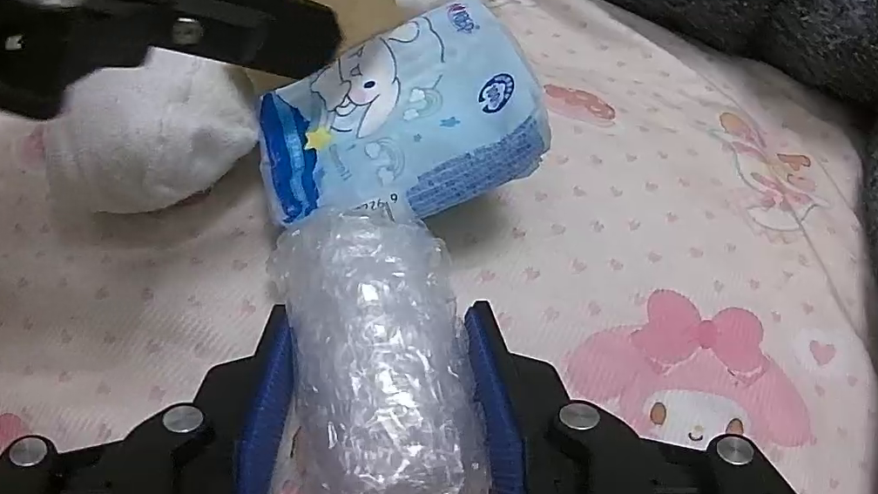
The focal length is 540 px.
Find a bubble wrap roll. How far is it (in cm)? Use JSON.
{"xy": [381, 374], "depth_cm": 9.4}
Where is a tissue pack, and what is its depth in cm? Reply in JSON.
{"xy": [400, 121], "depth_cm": 13.2}
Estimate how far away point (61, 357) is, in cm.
11.9
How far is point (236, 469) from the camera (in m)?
0.068
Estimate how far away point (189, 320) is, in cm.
12.8
